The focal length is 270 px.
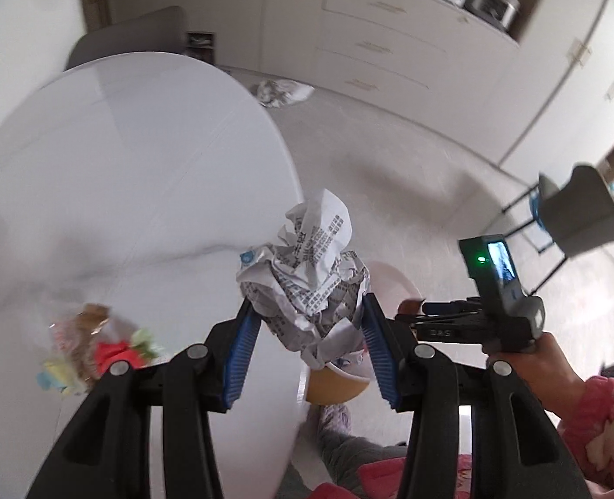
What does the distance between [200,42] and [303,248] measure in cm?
228.3

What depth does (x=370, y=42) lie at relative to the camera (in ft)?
4.136

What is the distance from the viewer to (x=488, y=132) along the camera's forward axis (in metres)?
1.462

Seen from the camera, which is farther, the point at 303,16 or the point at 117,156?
the point at 303,16

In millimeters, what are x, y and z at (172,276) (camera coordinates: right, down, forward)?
(-153, 32, 279)

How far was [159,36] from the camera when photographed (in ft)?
1.692

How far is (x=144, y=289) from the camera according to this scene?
266mm

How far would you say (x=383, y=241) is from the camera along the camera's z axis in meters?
1.232

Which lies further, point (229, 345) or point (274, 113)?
point (274, 113)

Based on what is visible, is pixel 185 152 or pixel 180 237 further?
pixel 185 152

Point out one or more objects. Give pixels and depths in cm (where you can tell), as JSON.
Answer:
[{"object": "crumpled bag", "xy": [284, 91], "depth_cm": 150.9}, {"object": "bin", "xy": [395, 279], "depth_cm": 57.5}, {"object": "grey chair", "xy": [586, 211]}, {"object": "round white table", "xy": [117, 198], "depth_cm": 30.8}]

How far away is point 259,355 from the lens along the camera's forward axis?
0.852ft

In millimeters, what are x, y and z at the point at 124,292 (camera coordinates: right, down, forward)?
(-213, 53, 260)

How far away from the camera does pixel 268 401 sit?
0.787ft

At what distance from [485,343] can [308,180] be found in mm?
1210

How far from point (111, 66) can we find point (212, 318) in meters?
0.759

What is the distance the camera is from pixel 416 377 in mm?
71

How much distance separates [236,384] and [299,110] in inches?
68.94
